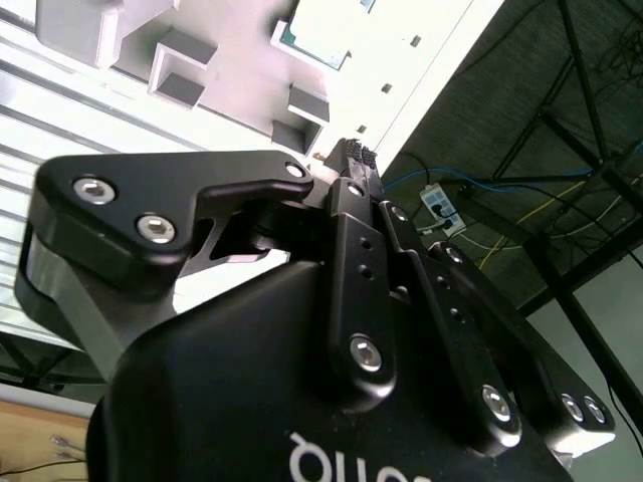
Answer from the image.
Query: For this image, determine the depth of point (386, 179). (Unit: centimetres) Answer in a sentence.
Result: Looking through the camera, point (386, 179) is about 132.4 centimetres away.
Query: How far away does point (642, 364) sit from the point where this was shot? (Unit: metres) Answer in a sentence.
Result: The distance between the lens and point (642, 364) is 1.125 metres.
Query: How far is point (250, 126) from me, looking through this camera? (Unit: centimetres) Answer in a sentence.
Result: The camera is separated from point (250, 126) by 33.5 centimetres.
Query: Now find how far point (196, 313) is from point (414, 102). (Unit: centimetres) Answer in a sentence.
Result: Going straight from point (414, 102) to point (196, 313) covers 30.3 centimetres.
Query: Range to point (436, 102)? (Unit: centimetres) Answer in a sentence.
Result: The z-distance from the camera to point (436, 102) is 116.0 centimetres.
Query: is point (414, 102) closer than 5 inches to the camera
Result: no
